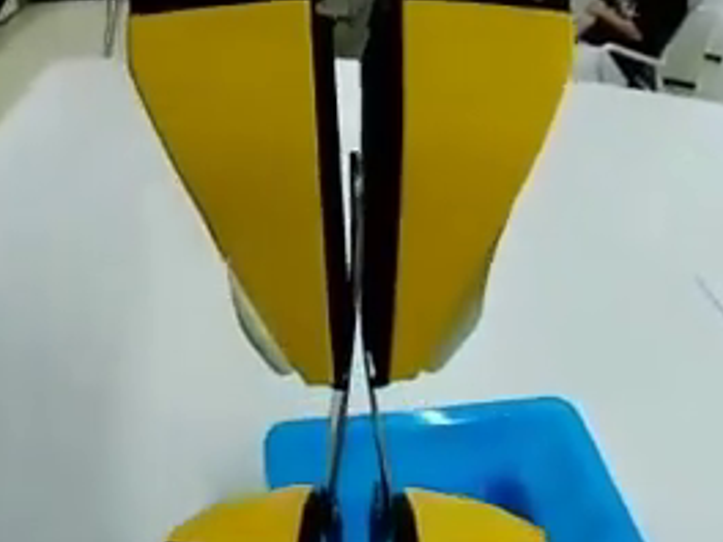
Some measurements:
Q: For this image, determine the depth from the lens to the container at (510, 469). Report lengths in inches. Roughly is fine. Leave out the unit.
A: 9
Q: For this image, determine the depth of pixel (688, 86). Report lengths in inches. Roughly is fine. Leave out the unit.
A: 141
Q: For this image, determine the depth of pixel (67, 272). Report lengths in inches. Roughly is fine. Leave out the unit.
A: 13
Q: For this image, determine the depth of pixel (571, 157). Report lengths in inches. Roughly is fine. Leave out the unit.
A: 21
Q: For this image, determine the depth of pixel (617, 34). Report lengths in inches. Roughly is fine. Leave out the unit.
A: 78
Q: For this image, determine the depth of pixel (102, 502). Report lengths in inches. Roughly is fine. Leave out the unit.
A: 8
